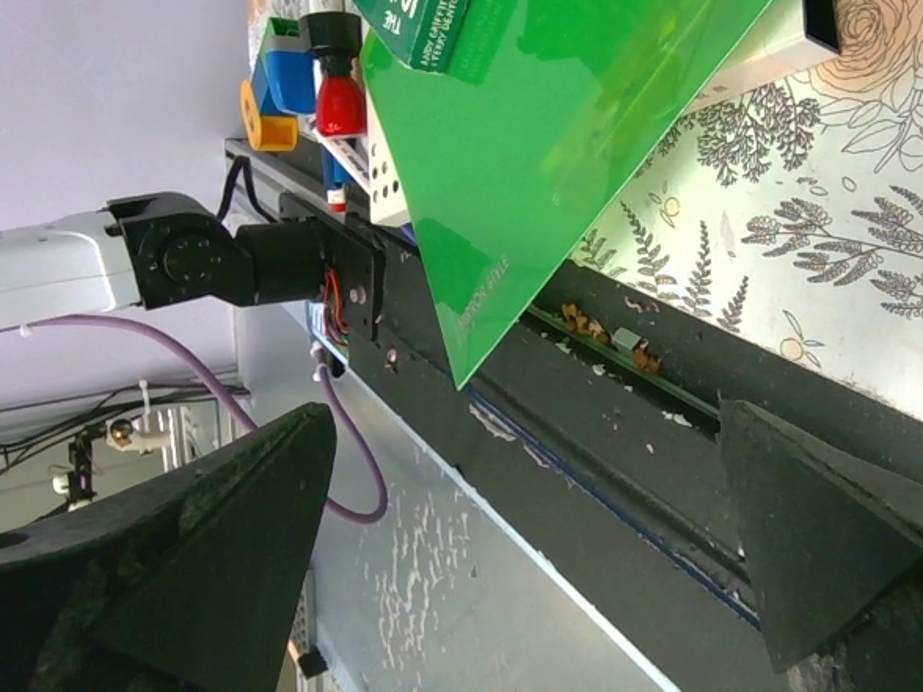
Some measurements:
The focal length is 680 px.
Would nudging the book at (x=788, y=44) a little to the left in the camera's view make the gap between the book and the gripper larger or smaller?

smaller

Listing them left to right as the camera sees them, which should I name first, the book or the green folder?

the green folder

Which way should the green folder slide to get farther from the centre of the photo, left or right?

right

